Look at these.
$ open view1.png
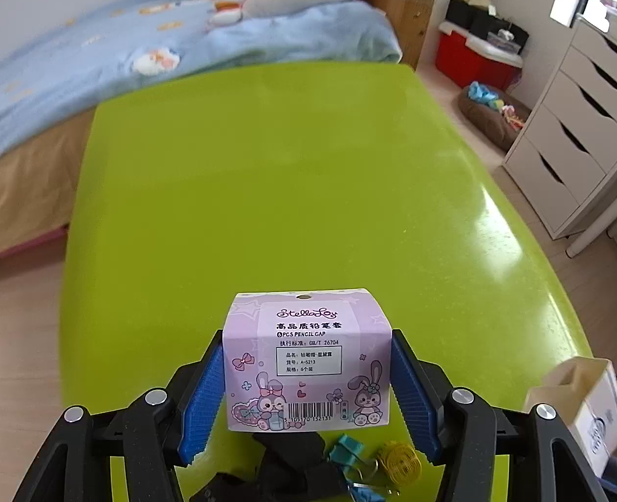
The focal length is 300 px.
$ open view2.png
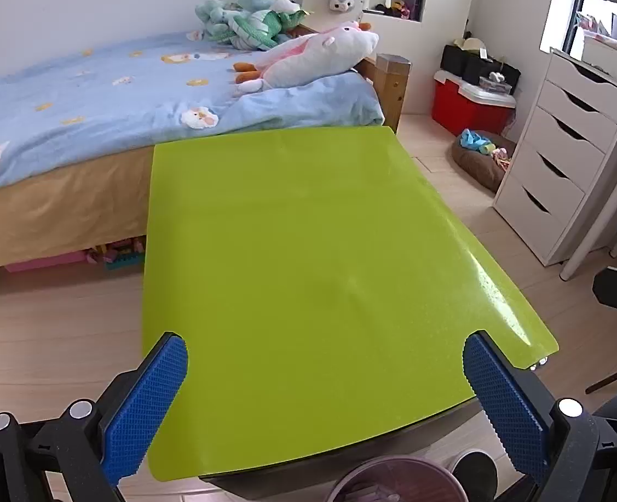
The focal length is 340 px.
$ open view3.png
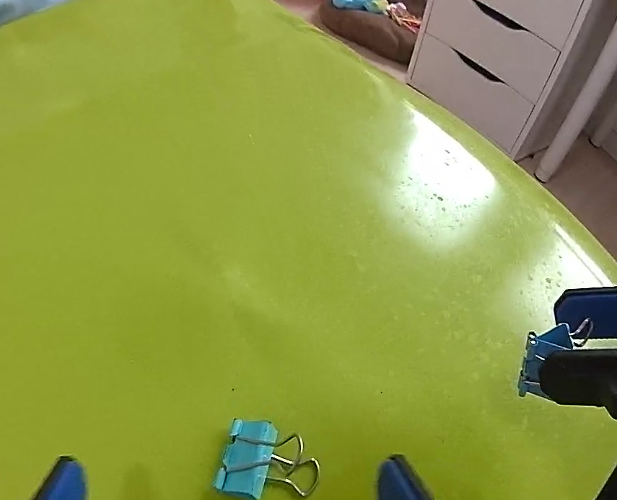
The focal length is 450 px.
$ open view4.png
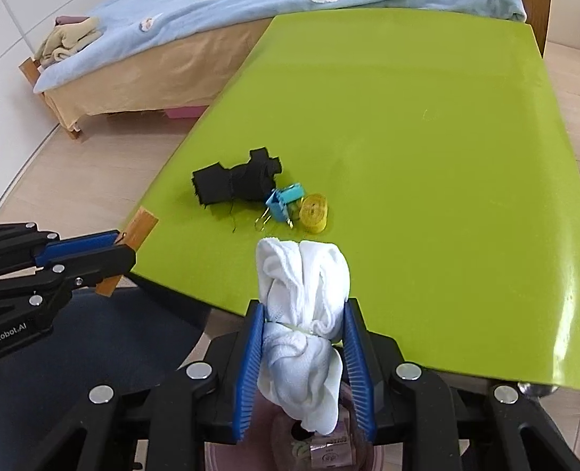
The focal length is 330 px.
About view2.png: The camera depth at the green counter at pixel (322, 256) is forty-two centimetres.
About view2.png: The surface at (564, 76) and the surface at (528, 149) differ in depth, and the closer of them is the surface at (564, 76).
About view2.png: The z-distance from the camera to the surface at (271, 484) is thirty-six centimetres.
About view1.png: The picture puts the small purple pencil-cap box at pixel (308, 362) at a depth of ten centimetres.
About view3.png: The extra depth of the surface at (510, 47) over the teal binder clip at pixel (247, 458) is seventy-one centimetres.
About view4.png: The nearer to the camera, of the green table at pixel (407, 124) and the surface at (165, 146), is the green table at pixel (407, 124).
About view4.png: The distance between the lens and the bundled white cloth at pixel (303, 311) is eleven centimetres.
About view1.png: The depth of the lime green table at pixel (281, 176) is twenty-six centimetres.
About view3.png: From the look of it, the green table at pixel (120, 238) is eighteen centimetres from the camera.
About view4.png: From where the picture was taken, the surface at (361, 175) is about twenty-seven centimetres away.
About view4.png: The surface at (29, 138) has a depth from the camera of one hundred forty-eight centimetres.
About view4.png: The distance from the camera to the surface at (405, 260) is twenty-two centimetres.
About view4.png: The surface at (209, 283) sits twenty-five centimetres from the camera.
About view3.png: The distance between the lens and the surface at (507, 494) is fourteen centimetres.
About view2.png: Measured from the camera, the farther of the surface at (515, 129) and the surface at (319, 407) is the surface at (515, 129).
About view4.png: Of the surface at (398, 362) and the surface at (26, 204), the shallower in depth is the surface at (398, 362).
